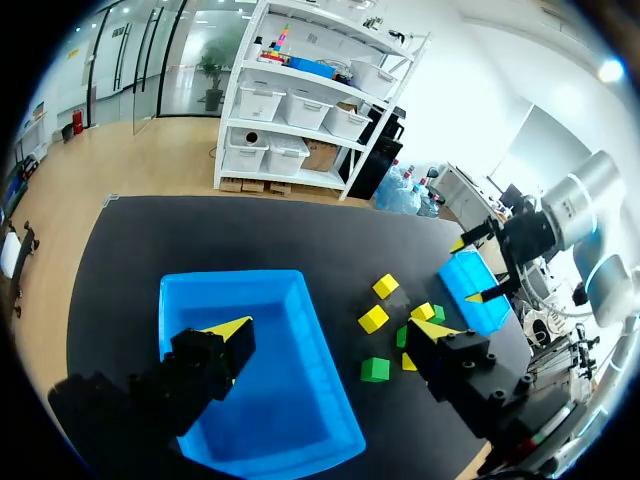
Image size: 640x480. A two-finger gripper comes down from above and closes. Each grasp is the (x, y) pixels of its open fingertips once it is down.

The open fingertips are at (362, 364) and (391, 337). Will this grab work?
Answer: No

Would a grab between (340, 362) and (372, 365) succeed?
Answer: No

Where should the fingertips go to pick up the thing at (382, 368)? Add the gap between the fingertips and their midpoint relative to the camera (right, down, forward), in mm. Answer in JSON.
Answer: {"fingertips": [[352, 383], [384, 353]], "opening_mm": 75, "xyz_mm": [58, 179, 263]}

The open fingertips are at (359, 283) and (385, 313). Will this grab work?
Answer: No

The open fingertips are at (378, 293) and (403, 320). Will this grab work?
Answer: No

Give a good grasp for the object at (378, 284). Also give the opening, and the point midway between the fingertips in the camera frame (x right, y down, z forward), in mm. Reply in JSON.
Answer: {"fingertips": [[372, 275], [394, 301]], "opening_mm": 65, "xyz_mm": [100, 83, 378]}

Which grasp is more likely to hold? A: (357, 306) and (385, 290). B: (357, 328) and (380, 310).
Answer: B

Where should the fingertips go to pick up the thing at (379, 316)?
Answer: [[360, 306], [381, 335]]

